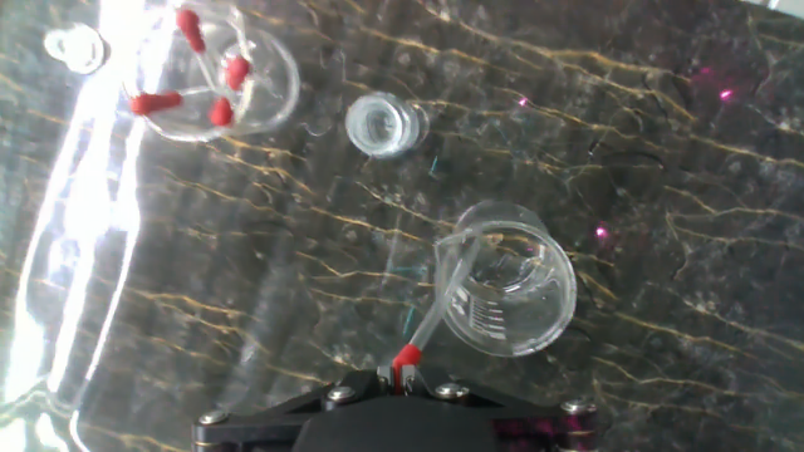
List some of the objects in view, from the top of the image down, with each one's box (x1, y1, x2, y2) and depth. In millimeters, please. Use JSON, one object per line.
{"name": "clear glass beaker", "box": [124, 1, 300, 142], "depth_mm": 458}
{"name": "clear glass beaker", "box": [445, 202, 577, 357], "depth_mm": 450}

